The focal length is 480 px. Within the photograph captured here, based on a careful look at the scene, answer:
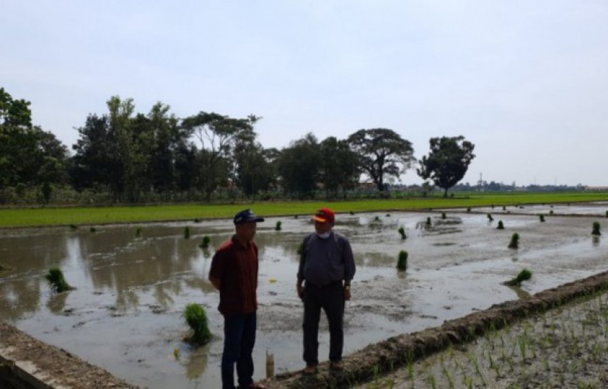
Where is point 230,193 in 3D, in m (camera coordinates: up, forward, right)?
(0.13, 62.38, -9.61)

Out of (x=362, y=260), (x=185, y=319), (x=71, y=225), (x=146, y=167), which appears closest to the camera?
(x=185, y=319)

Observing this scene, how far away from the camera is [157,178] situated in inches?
2167

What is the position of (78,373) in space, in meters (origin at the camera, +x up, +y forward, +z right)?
(-1.74, 4.65, -2.19)

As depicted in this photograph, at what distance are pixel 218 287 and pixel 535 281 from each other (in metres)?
8.33

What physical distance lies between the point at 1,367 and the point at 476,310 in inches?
259

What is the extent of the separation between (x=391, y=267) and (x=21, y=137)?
10.8 meters

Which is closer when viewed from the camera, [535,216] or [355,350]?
[355,350]

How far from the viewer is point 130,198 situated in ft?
168

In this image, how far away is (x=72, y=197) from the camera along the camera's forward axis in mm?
48531

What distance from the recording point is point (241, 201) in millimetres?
57000

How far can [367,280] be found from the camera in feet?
34.0

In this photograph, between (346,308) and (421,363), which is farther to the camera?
(346,308)

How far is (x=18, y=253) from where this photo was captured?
1524cm

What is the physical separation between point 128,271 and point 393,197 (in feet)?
221

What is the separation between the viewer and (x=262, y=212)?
36.7 m

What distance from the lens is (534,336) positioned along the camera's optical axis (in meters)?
5.99

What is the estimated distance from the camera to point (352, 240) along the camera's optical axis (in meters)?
18.8

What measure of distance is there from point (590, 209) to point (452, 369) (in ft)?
146

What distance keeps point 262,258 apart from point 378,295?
226 inches

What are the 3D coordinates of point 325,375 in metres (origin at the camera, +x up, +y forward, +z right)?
(-1.73, 4.57, 0.20)

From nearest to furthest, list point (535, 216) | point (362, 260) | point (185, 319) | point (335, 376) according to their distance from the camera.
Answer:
point (335, 376) < point (185, 319) < point (362, 260) < point (535, 216)

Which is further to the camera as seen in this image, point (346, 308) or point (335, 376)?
point (346, 308)
